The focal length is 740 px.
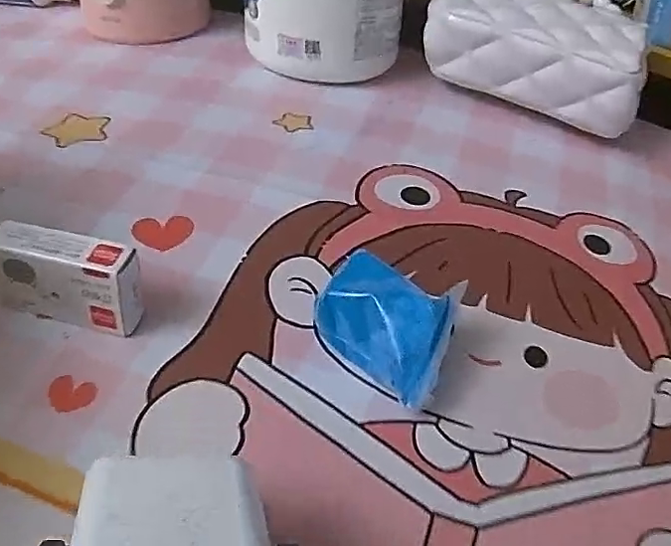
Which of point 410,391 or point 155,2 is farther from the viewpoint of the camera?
point 155,2

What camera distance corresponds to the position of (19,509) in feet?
0.639

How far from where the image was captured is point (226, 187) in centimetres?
32.6

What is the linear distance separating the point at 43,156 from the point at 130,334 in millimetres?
134

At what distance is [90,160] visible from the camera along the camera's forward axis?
335mm

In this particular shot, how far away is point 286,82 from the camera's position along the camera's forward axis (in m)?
0.412

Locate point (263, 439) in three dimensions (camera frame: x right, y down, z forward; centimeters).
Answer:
(-2.2, 5.1, 22.6)

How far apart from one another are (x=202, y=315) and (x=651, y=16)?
1.171 ft

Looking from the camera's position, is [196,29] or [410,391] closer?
[410,391]

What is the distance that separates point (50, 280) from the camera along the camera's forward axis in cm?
24.3

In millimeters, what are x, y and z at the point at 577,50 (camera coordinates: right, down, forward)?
(131, -118, 367)

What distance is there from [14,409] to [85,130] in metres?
0.180

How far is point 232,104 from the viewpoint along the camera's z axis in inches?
15.14

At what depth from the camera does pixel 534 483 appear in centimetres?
22.4

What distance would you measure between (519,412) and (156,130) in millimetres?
223

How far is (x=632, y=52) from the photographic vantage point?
36.6 cm

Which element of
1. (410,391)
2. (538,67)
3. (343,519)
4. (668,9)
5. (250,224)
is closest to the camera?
(343,519)

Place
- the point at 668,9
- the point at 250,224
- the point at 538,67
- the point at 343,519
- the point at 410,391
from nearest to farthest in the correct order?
the point at 343,519
the point at 410,391
the point at 250,224
the point at 538,67
the point at 668,9

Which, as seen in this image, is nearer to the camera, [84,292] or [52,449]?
[52,449]

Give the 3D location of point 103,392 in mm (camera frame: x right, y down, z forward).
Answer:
(-76, 39, 232)

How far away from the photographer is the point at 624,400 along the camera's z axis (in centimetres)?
25.6

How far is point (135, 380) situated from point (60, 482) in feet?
0.149

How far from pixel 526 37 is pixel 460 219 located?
0.124 metres
